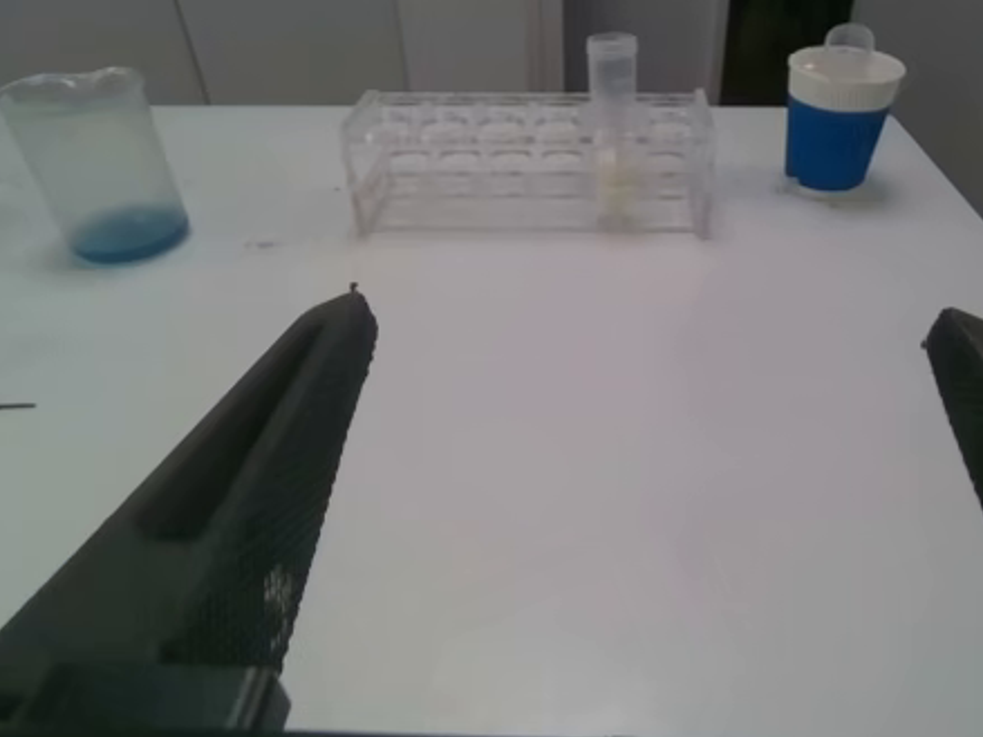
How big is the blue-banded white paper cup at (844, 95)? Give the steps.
Physical span ~ 11.2 cm
Edge pixels: (842, 189), (847, 26)
Apparent span = sqrt((847 - 842)**2 + (189 - 26)**2) = 163 px
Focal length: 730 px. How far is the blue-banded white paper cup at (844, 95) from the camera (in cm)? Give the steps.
Depth = focal length * physical span / apparent span = 730 * 11.2 / 163 = 50.2 cm
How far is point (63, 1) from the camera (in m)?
1.254
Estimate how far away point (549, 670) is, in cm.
26.0
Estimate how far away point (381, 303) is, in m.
0.432
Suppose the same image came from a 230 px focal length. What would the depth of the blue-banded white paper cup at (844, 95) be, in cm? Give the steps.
Depth = focal length * physical span / apparent span = 230 * 11.2 / 163 = 15.8 cm
